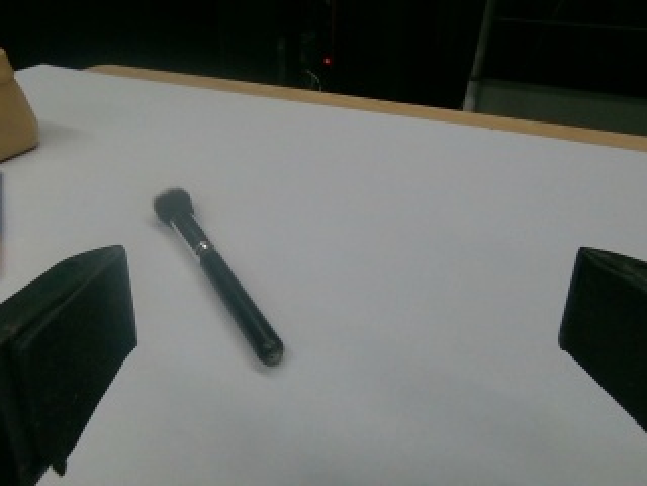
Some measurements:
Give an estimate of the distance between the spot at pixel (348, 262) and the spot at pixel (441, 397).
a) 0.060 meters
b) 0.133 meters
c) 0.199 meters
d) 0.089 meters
d
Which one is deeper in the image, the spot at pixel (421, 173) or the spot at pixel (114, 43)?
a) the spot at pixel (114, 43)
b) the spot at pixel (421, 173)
a
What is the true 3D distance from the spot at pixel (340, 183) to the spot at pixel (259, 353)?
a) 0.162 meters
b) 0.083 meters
a
